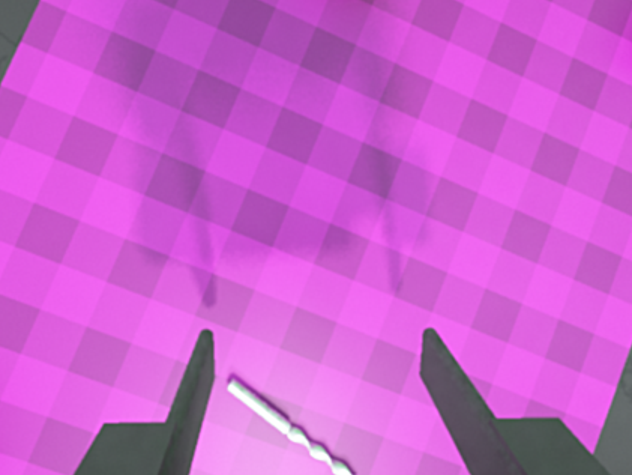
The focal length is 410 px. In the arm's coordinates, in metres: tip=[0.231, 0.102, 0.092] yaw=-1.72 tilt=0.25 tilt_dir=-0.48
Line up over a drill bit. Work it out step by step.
Drill bit: at (287, 429)
Going straight down, the gripper lands at: (305, 326)
Gap right in the image ≈ -0.007 m
Gap up in the image ≈ -0.035 m
Image right, in the arm's axes = (cos(yaw), sin(yaw)) = (cos(-1.72), sin(-1.72)) = (-0.149, -0.989)
Image up, in the arm's axes = (-sin(yaw), cos(yaw)) = (0.989, -0.149)
Move = gap right × image right + gap up × image up = -0.007 × (-0.149, -0.989) + (-0.035) × (0.989, -0.149) = (-0.034, 0.012) m
Goal = tip + move = (0.231, 0.102) + (-0.034, 0.012) = (0.197, 0.114) m
Distance to move = √((-0.034)² + 0.012²) = 0.036 m
Lined up already (within 0.02 m)? 0.036 ≥ 0.02, so no
